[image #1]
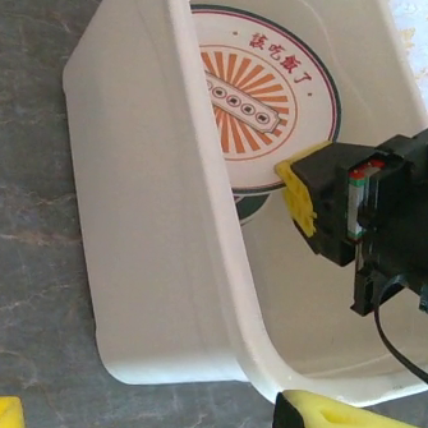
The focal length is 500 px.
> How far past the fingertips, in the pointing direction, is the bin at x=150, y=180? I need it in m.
0.212 m.
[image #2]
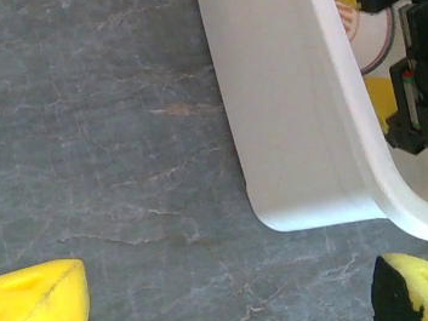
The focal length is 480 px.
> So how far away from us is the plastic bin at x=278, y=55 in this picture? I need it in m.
0.307 m.
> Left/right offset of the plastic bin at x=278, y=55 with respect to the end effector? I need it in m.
Right: 0.031 m.
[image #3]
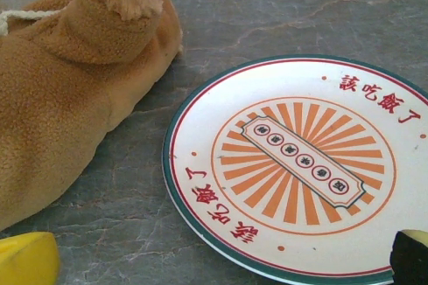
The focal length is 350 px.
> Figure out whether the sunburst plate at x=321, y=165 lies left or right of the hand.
Right.
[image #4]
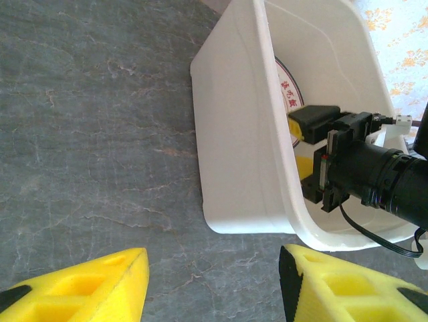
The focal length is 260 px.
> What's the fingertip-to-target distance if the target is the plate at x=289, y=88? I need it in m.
0.426 m.
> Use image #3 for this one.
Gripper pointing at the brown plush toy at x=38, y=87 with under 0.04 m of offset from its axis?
No.
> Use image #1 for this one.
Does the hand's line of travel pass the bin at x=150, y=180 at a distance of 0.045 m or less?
Yes.
